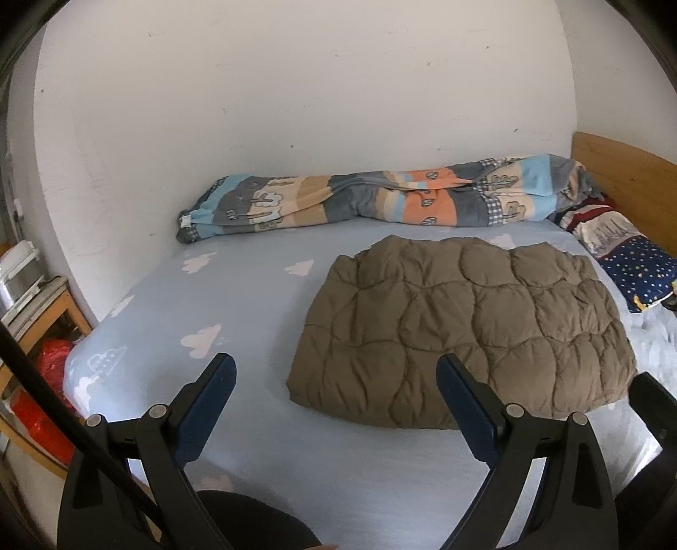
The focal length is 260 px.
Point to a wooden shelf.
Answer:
[42,321]

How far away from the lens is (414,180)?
2.778 feet

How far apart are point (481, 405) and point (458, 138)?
4.283ft

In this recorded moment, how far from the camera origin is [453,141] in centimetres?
102.9

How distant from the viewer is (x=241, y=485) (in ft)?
0.747

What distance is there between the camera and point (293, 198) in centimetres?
89.6

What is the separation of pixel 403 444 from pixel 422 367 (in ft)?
0.339

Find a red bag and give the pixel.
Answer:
(56, 362)

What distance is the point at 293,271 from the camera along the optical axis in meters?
0.634

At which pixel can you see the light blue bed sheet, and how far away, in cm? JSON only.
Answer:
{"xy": [237, 321], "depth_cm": 49.4}

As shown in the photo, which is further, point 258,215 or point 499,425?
point 258,215

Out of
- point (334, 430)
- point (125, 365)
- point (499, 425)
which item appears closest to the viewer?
point (499, 425)

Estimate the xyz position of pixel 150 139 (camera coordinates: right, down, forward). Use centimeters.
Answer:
(-70.8, -54.2, 68.4)

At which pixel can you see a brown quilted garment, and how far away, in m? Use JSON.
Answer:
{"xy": [461, 334], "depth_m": 0.274}

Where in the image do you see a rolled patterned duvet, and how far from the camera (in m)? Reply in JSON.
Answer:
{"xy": [381, 199], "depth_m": 0.801}

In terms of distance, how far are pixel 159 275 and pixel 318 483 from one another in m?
0.787

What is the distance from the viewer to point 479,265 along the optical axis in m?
0.337

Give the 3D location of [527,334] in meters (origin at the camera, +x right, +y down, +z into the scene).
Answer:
(0.231, 0.063, 0.249)

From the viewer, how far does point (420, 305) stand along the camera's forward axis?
1.021 feet

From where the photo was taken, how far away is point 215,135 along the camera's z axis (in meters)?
1.084

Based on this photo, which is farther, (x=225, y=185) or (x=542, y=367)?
(x=225, y=185)

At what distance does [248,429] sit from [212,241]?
0.785 metres
